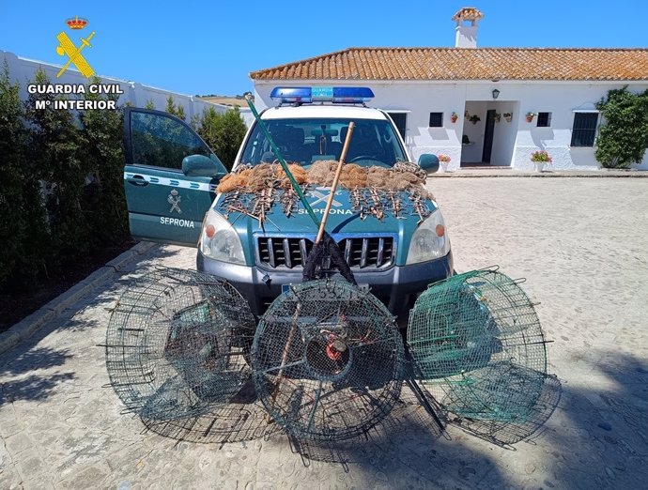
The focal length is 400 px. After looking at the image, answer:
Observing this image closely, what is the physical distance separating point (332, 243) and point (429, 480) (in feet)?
4.98

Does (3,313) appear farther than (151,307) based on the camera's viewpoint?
Yes

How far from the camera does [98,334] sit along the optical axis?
384 cm

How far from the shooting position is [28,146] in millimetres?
4547

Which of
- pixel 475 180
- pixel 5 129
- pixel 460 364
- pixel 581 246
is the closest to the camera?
pixel 460 364

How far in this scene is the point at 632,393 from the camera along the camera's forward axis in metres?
3.03

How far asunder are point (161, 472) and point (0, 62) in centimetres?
489

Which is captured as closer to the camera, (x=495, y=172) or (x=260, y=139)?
(x=260, y=139)

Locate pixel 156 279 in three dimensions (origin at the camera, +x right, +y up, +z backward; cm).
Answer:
(-118, -24, -282)

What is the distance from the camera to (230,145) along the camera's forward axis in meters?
12.9

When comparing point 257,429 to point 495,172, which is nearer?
point 257,429

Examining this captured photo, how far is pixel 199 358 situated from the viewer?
8.63ft

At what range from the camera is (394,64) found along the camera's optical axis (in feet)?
58.3

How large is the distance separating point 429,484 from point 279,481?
840 millimetres

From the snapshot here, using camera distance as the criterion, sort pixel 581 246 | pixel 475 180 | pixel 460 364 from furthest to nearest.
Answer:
pixel 475 180, pixel 581 246, pixel 460 364

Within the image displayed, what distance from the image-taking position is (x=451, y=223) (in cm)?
820

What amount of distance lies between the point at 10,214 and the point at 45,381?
1.89 meters

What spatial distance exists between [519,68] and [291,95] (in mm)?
16262

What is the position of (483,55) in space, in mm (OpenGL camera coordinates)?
(7519, 8939, -18828)

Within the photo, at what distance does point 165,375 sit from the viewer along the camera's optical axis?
2994mm

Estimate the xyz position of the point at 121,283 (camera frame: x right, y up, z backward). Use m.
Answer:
(-2.58, -0.50, -5.08)

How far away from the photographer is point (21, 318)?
4.02 metres

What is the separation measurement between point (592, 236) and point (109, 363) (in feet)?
26.2
